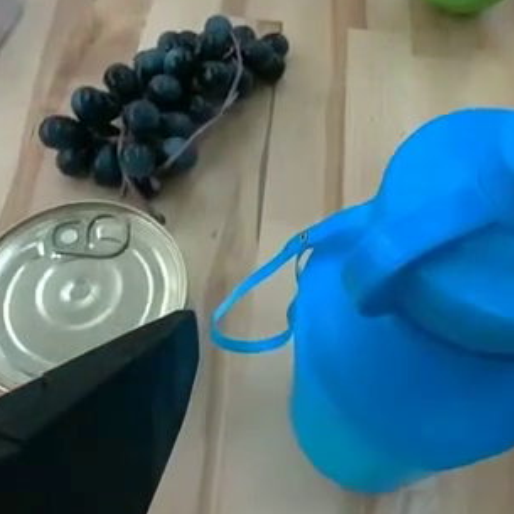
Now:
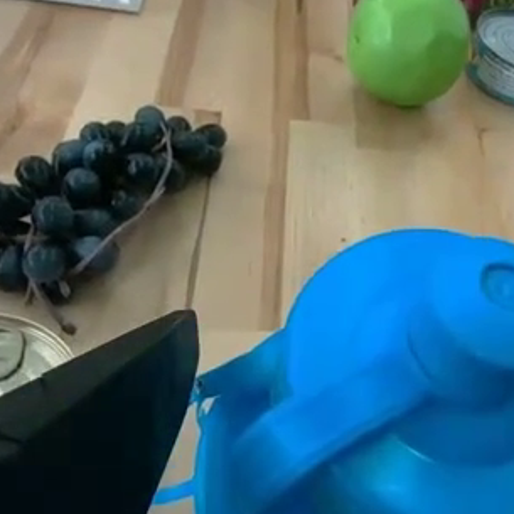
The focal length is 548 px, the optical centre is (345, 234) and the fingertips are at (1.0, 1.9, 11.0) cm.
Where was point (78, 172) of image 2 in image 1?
[161, 78]
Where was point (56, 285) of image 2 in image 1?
[147, 180]
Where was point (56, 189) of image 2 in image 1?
[140, 95]
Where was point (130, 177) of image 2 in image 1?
[206, 83]
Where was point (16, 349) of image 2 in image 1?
[122, 232]
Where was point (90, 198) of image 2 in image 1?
[172, 102]
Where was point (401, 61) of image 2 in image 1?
out of view
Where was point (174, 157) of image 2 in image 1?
[244, 64]
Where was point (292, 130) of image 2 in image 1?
[350, 39]
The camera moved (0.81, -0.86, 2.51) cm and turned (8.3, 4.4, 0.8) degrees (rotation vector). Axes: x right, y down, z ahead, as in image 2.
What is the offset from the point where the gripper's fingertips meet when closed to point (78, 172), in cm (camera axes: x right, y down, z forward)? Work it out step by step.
Same point in image 1: (161, 78)
Lens distortion: small
With the camera's turn undone = (161, 78) rotated by (-8.3, -4.4, -0.8) degrees = (118, 161)
Parallax in x = 118 − 78 = 40 px
Pixels from centre = 118 − 345 = -227 px
Depth = (focal length × move right − pixels from centre × move ahead) / parallax = (548 × 0.81 − (-227) × 2.51) / 40 = (443.88 − (-569.77)) / 40 = 1013.65 / 40 = 25.3 cm
Right of the camera = (x − centre x) × depth / focal length = (78 − 345) × 25.3 / 548 = -12.3 cm
Down from the camera = (y − centre y) × depth / focal length = (172 − 234) × 25.3 / 548 = -2.9 cm
From the fingertips = (right, down, depth) − fingertips = (-12.3, -2.9, 25.3) − (1.0, 1.9, 11.0) = (-13.3, -4.8, 14.3) cm
Between the fingers? no
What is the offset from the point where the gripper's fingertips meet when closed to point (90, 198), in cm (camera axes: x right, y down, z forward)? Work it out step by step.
Same point in image 1: (172, 102)
Lens distortion: small
With the camera's turn undone = (172, 102) rotated by (-8.3, -4.4, -0.8) degrees = (128, 184)
Parallax in x = 128 − 90 = 38 px
Pixels from centre = 128 − 345 = -217 px
Depth = (focal length × move right − pixels from centre × move ahead) / parallax = (548 × 0.81 − (-217) × 2.51) / 38 = (443.88 − (-544.67)) / 38 = 988.55 / 38 = 26.0 cm
Right of the camera = (x − centre x) × depth / focal length = (90 − 345) × 26.0 / 548 = -12.1 cm
Down from the camera = (y − centre y) × depth / focal length = (198 − 234) × 26.0 / 548 = -1.7 cm
From the fingertips = (right, down, depth) − fingertips = (-12.1, -1.7, 26.0) − (1.0, 1.9, 11.0) = (-13.1, -3.6, 15.0) cm
Between the fingers? no
